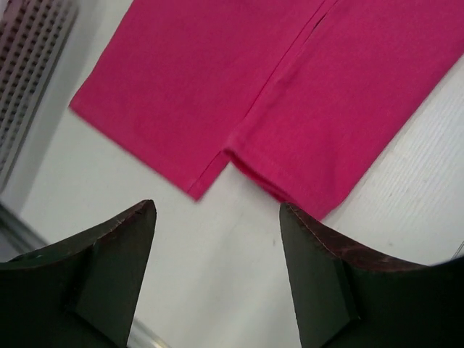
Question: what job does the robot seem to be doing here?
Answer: handling or folding clothing

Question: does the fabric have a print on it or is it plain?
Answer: plain, one solid colour

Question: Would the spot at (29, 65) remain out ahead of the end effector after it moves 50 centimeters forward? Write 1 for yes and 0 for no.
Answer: 0

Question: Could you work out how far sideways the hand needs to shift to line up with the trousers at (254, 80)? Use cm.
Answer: right by 3.3 centimeters

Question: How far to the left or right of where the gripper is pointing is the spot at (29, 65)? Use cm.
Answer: left by 22.1 centimeters

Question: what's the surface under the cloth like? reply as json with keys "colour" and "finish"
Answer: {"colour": "white", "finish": "smooth"}

